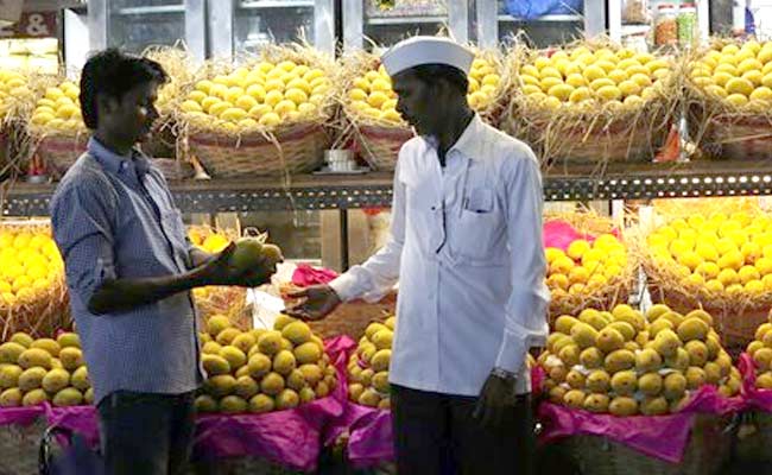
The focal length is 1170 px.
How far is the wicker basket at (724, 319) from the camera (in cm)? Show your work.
Endpoints: (651, 294), (771, 309)
Real size: about 37.9 cm
Apparent size = sqrt((771 - 651)^2 + (309 - 294)^2) = 121 px
Depth = focal length * real size / apparent size = 1170 * 37.9 / 121 = 366.5 cm
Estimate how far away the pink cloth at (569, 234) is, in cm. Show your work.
Endpoints: (543, 227), (620, 238)
Real size: about 26.8 cm
Apparent size = sqrt((620 - 543)^2 + (238 - 227)^2) = 78 px
Depth = focal length * real size / apparent size = 1170 * 26.8 / 78 = 402.0 cm
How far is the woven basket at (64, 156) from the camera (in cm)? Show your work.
Endpoints: (37, 148), (86, 148)
Real size: about 15.3 cm
Apparent size = 86 - 37 = 49 px
Depth = focal length * real size / apparent size = 1170 * 15.3 / 49 = 365.3 cm
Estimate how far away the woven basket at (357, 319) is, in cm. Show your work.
Endpoints: (320, 336), (395, 293)
Real size: about 29.4 cm
Apparent size = sqrt((395 - 320)^2 + (336 - 293)^2) = 86 px
Depth = focal length * real size / apparent size = 1170 * 29.4 / 86 = 400.0 cm
